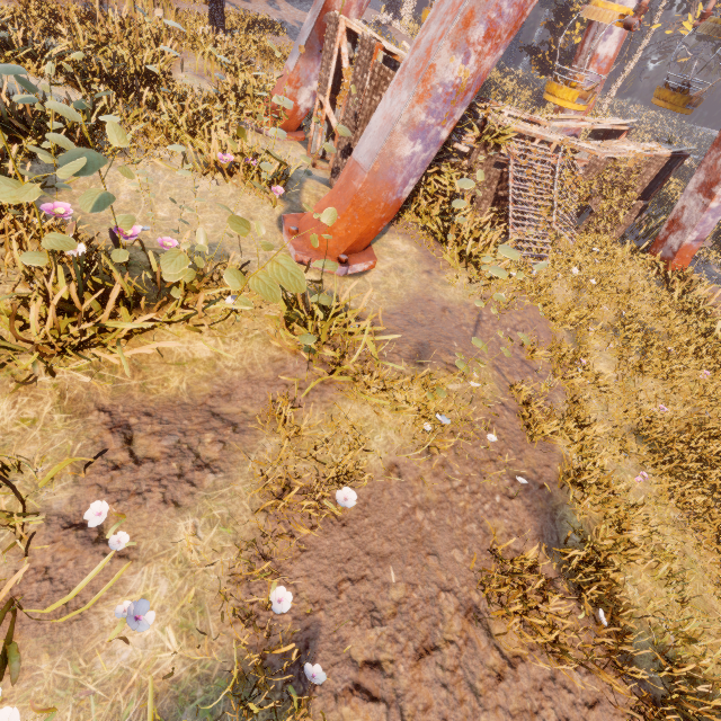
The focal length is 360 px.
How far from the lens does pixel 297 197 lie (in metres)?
10.1

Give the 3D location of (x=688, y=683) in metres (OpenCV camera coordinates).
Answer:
(4.11, 4.04, 4.52)

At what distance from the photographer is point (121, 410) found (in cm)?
489

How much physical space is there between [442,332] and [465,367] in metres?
2.91

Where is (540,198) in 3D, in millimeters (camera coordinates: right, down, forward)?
(6032, -5427, 12102)

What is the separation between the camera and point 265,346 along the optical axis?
650 centimetres

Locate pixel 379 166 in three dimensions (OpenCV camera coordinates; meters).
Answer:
(0.41, -4.26, 7.90)

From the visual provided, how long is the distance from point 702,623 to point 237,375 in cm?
802

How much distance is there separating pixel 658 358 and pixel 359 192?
9462 mm

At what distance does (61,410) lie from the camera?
461 centimetres

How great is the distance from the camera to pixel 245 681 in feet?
11.0

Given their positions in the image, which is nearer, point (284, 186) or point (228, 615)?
point (228, 615)

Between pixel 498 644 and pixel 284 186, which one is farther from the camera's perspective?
pixel 284 186

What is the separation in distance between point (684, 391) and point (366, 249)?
30.0 ft

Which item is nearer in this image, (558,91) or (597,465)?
(597,465)

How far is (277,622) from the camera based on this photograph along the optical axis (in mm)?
3783

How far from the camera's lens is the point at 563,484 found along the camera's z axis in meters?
6.05

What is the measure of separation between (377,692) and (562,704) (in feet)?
7.25

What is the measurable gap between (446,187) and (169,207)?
26.2 feet

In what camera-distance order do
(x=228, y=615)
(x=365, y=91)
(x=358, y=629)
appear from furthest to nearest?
(x=365, y=91) → (x=358, y=629) → (x=228, y=615)

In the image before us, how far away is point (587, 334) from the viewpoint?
11.0m

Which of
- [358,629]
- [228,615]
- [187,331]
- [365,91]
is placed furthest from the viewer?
[365,91]

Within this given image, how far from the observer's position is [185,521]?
13.1 feet
